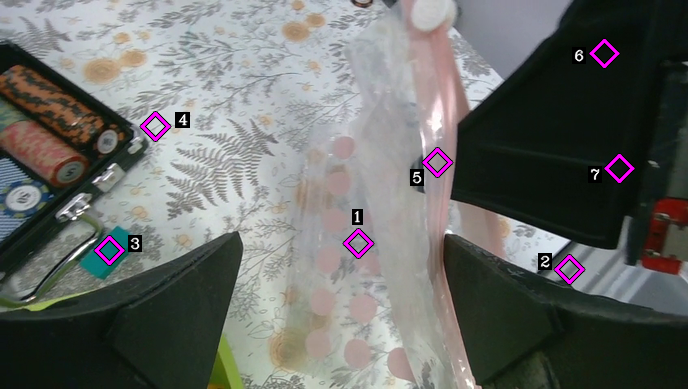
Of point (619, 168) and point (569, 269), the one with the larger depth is point (569, 269).
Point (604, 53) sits 9.6 cm from the camera.
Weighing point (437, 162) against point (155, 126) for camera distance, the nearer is point (437, 162).
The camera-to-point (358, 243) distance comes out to 41.2 cm.
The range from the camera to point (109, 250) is 35.0 cm.
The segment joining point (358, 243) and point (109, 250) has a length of 26.1 cm.
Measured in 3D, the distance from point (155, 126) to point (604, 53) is 44.9 cm.
